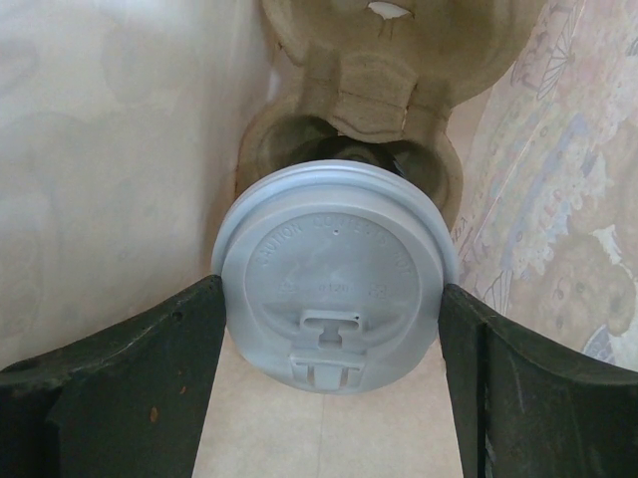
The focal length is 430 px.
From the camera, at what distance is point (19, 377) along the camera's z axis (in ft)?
0.22

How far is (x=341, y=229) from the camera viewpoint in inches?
5.34

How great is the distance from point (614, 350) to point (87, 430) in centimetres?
14.2

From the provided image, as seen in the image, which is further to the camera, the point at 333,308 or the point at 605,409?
the point at 333,308

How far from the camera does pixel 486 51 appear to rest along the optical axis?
0.454 ft

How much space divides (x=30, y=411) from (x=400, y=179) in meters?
0.11

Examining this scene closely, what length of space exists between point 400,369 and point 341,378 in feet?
0.07

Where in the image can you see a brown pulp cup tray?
(368, 91)

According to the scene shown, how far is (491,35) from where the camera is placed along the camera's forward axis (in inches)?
5.33

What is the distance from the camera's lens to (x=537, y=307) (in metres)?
0.15

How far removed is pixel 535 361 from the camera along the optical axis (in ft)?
0.24

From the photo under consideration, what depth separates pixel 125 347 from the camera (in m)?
0.09

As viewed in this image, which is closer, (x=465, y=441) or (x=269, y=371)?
(x=465, y=441)

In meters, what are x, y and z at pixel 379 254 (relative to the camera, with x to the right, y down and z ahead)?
(0.020, 0.005, 0.138)

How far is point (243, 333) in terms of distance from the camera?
0.491 feet

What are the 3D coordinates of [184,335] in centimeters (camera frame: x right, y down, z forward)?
(-3.5, 2.5, 11.4)

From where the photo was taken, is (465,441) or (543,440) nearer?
(543,440)

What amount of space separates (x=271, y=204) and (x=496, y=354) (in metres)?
0.08
